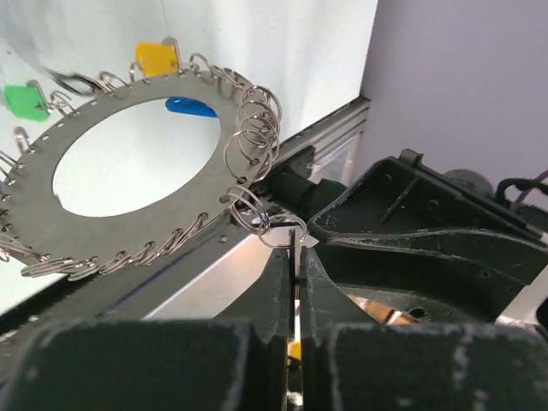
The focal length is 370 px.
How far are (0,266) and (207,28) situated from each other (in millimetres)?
289

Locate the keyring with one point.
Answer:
(131, 229)

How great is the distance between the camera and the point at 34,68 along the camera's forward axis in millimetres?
278

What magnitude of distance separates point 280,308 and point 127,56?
0.314 meters

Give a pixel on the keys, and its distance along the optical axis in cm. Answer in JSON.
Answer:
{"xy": [23, 100], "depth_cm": 27.9}

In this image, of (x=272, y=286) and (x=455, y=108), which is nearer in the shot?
(x=272, y=286)

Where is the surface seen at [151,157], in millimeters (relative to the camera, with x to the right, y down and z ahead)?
(-130, -51, 402)

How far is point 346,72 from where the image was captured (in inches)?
25.58

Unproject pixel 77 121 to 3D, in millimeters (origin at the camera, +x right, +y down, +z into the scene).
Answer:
(-117, -50, 228)

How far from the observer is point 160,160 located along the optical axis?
1.356 feet

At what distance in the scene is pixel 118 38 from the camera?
31.4cm

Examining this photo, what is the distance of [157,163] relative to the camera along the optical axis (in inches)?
16.22

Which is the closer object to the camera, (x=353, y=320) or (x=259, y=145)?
(x=353, y=320)

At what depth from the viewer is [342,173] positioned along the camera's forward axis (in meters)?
0.848

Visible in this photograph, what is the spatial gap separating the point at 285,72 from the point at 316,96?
0.354ft

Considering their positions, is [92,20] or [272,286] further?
[92,20]

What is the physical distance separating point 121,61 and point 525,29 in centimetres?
59.0

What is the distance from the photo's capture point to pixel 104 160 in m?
0.360

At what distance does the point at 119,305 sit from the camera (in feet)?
1.526
